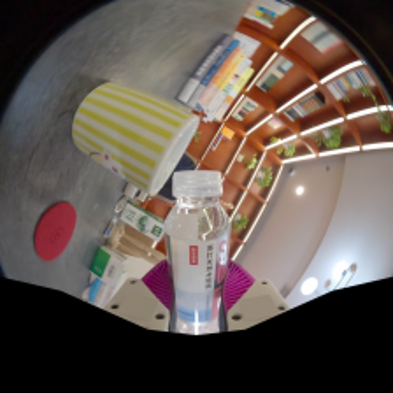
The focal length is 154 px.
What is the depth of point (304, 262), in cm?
130.4
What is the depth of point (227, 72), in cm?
28.4
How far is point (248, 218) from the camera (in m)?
2.572
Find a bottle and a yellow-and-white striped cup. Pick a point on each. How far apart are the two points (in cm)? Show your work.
Bottle: pixel (198, 246), depth ~ 9.3 cm
Yellow-and-white striped cup: pixel (135, 134), depth ~ 8.6 cm
Difference across the image ~ 8.1 cm
Depth difference = 9.3 - 8.6 = 0.7 cm
Total distance = sqrt(difference across the image**2 + depth difference**2) = sqrt(8.1**2 + 0.7**2) = 8.1 cm
